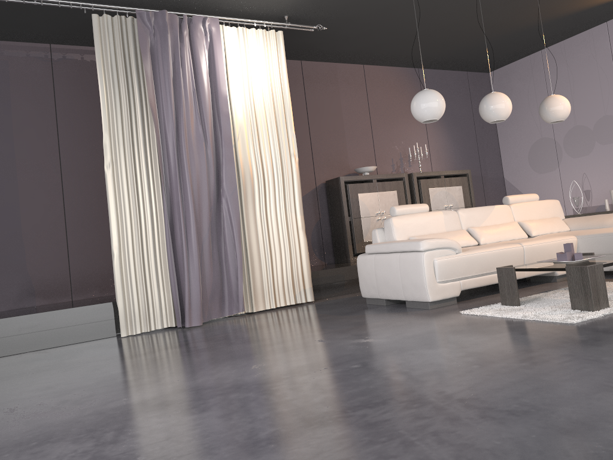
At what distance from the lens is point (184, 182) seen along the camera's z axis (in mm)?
4750

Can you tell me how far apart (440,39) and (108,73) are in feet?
13.8

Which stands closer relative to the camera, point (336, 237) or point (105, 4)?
point (105, 4)

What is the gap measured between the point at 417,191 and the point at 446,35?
204 cm

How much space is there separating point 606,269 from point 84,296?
16.4 feet

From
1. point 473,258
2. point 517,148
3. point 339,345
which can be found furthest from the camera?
point 517,148

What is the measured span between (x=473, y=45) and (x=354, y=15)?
7.48ft

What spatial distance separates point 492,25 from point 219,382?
18.8ft

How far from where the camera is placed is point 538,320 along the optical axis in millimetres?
3139

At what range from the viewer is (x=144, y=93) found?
15.9 ft

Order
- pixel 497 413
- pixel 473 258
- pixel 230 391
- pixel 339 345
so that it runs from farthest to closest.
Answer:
pixel 473 258 → pixel 339 345 → pixel 230 391 → pixel 497 413

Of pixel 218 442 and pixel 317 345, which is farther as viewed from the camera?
pixel 317 345

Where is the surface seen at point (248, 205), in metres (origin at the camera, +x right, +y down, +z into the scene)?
(-0.56, 0.02, 5.18)

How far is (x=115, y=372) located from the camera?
3.10 m

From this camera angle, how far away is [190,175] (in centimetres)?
477

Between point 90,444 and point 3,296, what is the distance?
3885mm

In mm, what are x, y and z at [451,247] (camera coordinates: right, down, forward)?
(1136, 343, 4150)

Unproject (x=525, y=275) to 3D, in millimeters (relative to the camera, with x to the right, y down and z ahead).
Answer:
(1867, 614, 4525)

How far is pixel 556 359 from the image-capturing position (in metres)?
2.27

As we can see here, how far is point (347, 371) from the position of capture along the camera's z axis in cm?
249

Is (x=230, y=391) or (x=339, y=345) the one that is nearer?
(x=230, y=391)

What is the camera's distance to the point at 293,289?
5.30 metres

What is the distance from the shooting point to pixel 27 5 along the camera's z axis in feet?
15.5
